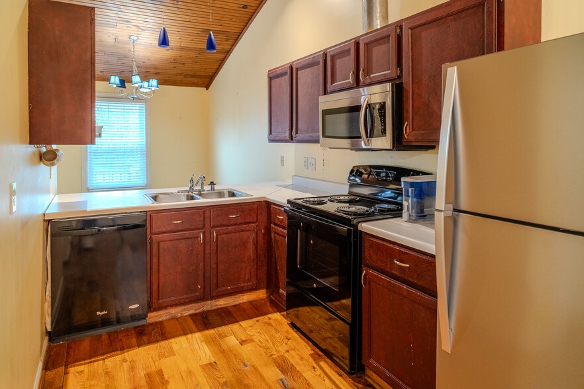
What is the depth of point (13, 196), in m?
1.50
